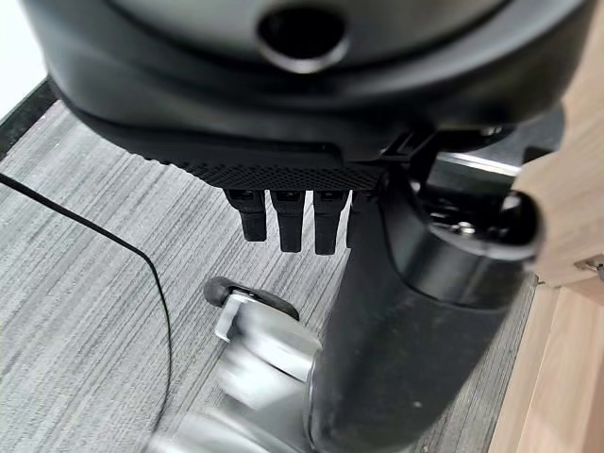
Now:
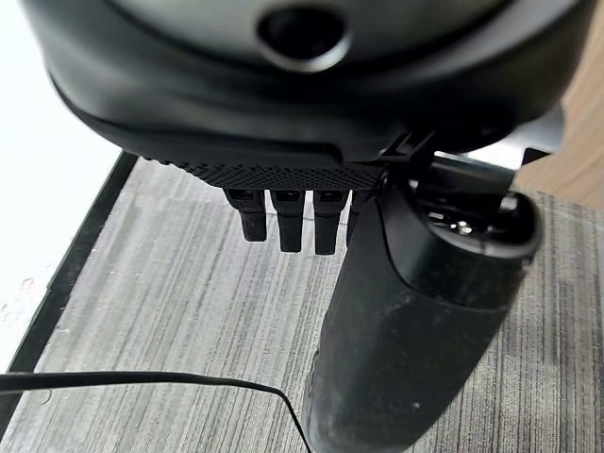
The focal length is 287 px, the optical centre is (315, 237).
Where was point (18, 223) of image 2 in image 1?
out of view
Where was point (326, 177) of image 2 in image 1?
on the gripper
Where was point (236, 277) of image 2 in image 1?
[181, 190]
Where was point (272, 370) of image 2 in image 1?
[190, 276]
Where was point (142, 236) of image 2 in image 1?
hidden
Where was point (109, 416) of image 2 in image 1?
[20, 274]
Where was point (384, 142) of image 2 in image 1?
on the gripper
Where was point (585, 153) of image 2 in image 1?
hidden
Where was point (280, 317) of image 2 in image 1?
[212, 236]
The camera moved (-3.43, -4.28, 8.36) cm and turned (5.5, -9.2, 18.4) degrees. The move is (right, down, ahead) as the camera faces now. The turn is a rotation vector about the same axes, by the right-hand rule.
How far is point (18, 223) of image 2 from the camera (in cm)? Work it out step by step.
Match in image 1: out of view, so can't triangulate
Estimated depth ≈ 55.8 cm
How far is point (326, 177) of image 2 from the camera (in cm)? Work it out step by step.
Match in image 1: it moves with the camera, so can't triangulate
Estimated depth ≈ 8.1 cm
